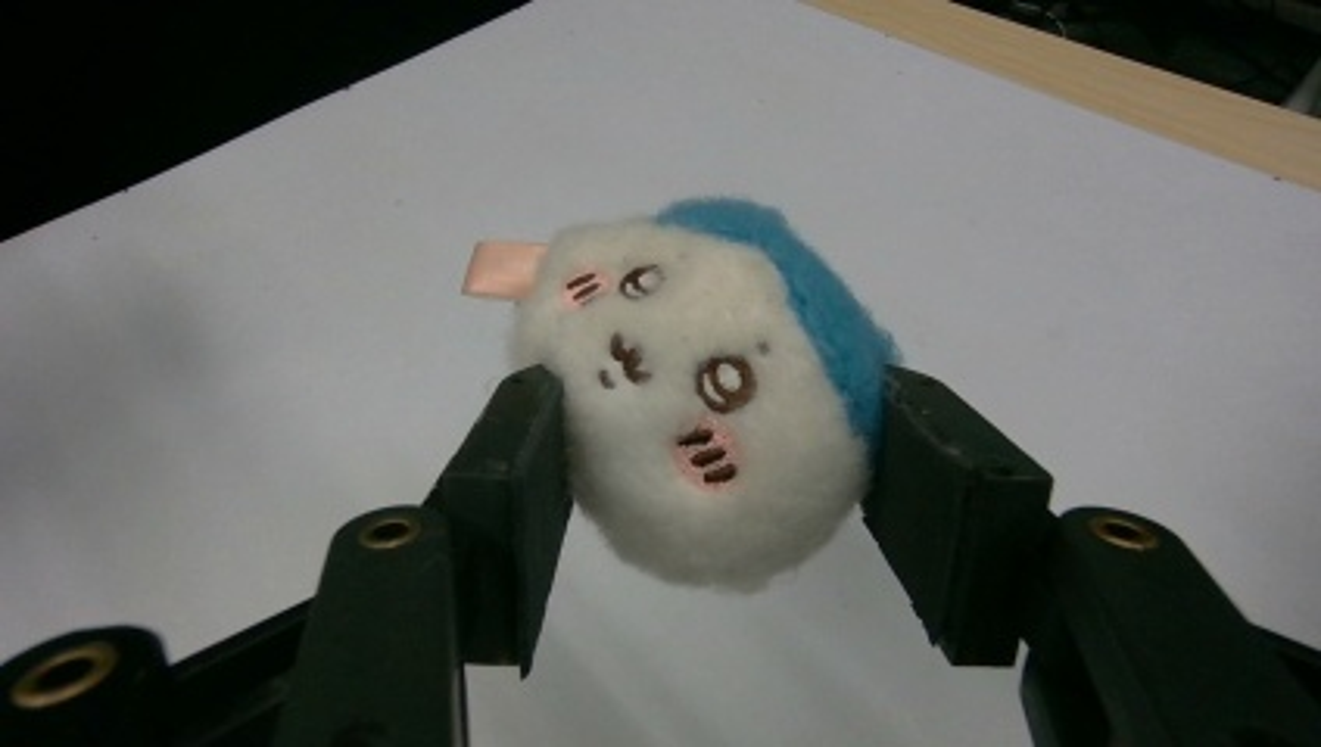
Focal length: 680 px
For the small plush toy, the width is 37 mm.
